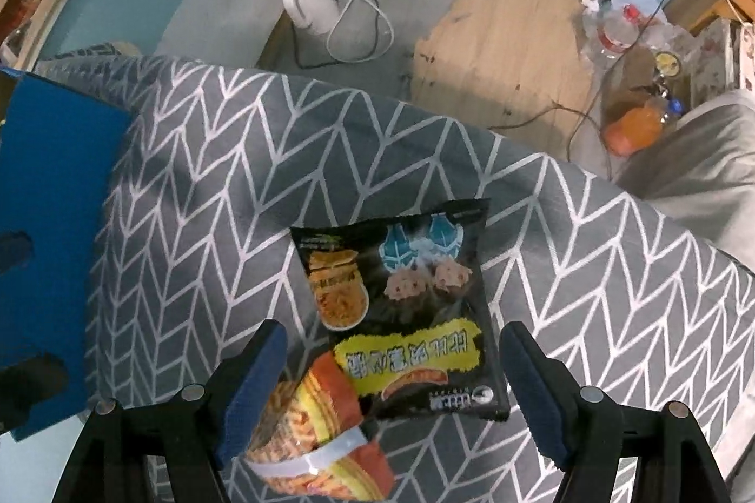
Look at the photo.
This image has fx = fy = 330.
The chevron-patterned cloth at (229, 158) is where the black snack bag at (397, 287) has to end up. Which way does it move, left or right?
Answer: left
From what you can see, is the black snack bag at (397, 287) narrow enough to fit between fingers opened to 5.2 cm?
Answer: no
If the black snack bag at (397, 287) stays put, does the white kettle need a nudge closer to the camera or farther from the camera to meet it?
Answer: closer
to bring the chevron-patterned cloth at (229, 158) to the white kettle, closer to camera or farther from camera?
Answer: farther
